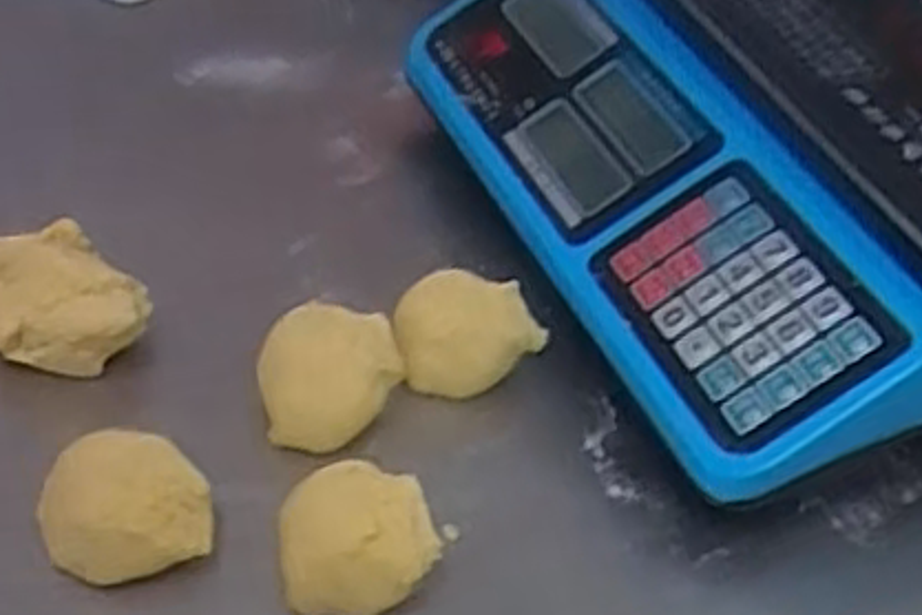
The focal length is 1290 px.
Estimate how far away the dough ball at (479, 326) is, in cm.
57.4
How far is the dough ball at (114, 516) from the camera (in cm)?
48.7
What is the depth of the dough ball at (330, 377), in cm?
54.0
